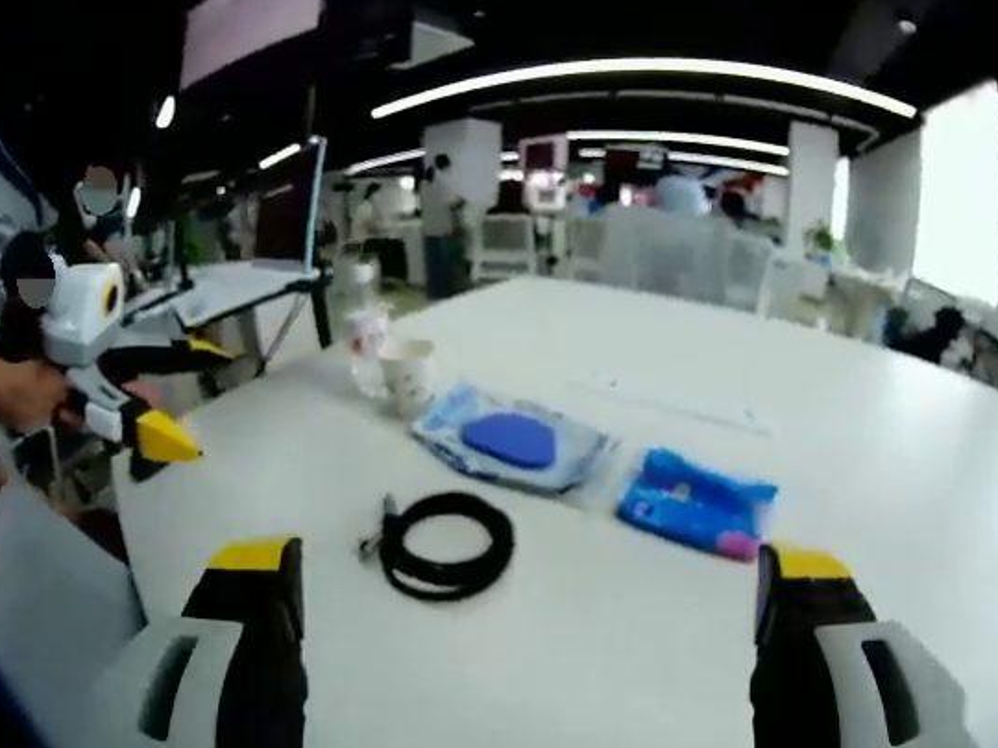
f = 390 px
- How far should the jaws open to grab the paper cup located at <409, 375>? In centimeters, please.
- About 6.1 cm.
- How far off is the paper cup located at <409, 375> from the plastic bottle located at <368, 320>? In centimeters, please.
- About 10.2 cm.
